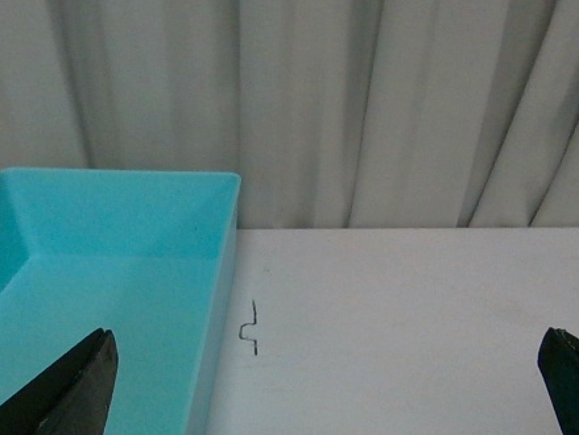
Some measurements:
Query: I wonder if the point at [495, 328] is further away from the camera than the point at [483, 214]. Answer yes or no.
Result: no
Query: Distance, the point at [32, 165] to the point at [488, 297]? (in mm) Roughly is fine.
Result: 476 mm
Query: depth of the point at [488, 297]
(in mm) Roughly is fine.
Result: 521 mm
